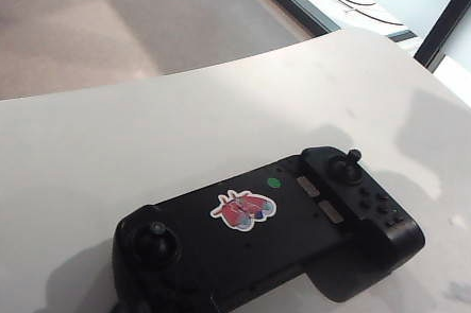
The real-world width of the red sticker is close to 3.7 centimeters.
In this image, the depth of the red sticker is roughly 35.1 centimeters.
